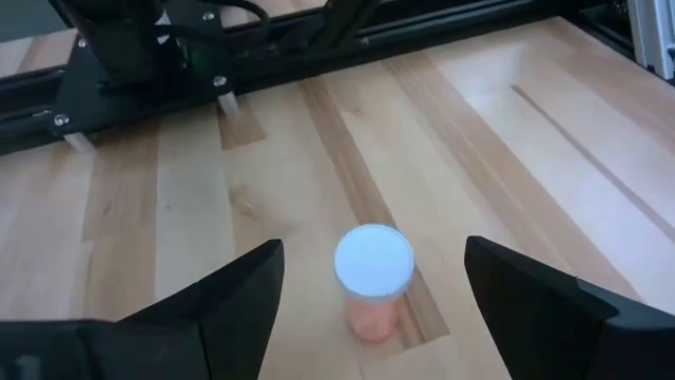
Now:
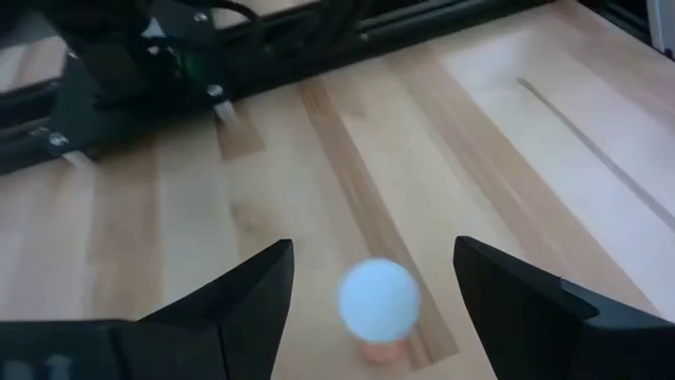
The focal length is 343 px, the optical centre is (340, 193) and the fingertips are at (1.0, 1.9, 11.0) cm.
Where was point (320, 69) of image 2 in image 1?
[321, 69]
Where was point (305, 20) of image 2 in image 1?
[309, 23]
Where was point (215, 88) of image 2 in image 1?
[221, 79]
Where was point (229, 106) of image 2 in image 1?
[232, 98]
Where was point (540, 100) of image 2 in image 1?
[533, 107]
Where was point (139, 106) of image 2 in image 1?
[144, 92]
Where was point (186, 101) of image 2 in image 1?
[190, 90]
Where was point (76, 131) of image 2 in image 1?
[80, 113]
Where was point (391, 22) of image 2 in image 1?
[391, 29]
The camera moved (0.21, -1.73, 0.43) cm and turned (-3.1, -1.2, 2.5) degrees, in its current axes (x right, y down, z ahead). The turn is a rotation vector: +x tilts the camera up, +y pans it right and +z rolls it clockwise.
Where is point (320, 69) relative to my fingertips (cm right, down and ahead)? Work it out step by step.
Match in image 1: (321, 69)
Lens distortion: small
Without the rotation = (321, 69) rotated by (3.1, 1.2, -2.5) degrees = (322, 49)
Disparity in y = 49 - 69 = -20 px
Pixels from centre = 49 - 193 = -144 px
Depth = (focal length · move down - pixels from centre · move ahead) / disparity = (343 · (-1.73) - (-144) · 0.43) / (-20) = (-593.39 - (-61.92)) / (-20) = -531.47 / (-20) = 26.6 cm
Right of the camera = (x - centre x) · depth / focal length = (320 - 340) · 26.6 / 343 = -1.6 cm
Down from the camera = (y - centre y) · depth / focal length = (69 - 193) · 26.6 / 343 = -9.6 cm
Offset = (right, down, depth) - fingertips = (-1.6, -9.6, 26.6) - (1.0, 1.9, 11.0) = (-2.6, -11.5, 15.6) cm
Between the fingers? no
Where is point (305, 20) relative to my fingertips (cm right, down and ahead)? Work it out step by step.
Match in image 1: (309, 23)
Lens distortion: small
Without the rotation = (309, 23) rotated by (3.1, 1.2, -2.5) degrees = (307, 1)
Disparity in y = 1 - 20 = -19 px
Pixels from centre = 1 - 193 = -192 px
Depth = (focal length · move down - pixels from centre · move ahead) / disparity = (343 · (-1.73) - (-192) · 0.43) / (-19) = (-593.39 - (-82.56)) / (-19) = -510.83 / (-19) = 26.9 cm
Right of the camera = (x - centre x) · depth / focal length = (305 - 340) · 26.9 / 343 = -2.7 cm
Down from the camera = (y - centre y) · depth / focal length = (20 - 193) · 26.9 / 343 = -13.6 cm
Offset = (right, down, depth) - fingertips = (-2.7, -13.6, 26.9) - (1.0, 1.9, 11.0) = (-3.7, -15.5, 15.9) cm
Between the fingers? no
